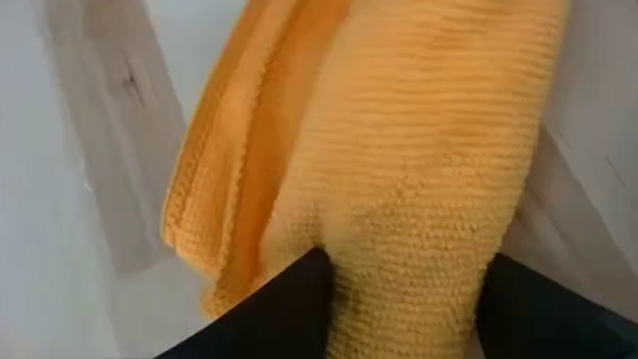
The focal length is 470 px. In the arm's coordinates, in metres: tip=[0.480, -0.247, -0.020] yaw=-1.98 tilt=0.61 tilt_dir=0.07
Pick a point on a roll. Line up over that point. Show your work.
Roll: pixel (394, 139)
Where the gripper would land: (397, 269)
Offset right in the picture ≈ 0.002 m
Offset up in the picture ≈ 0.027 m
Picture right, in the arm's axes = (cos(yaw), sin(yaw)) = (cos(-1.98), sin(-1.98)) = (-0.398, -0.917)
Picture up, in the arm's axes = (-sin(yaw), cos(yaw)) = (0.917, -0.398)
Move = offset right × picture right + offset up × picture up = 0.002 × (-0.398, -0.917) + 0.027 × (0.917, -0.398) = (0.024, -0.013) m
New position = tip + move = (0.480, -0.247) + (0.024, -0.013) = (0.504, -0.260) m
Distance to move = √(0.024² + (-0.013)²) = 0.027 m
Lined up to begin with (within 0.02 m)? 0.027 ≥ 0.02, so no
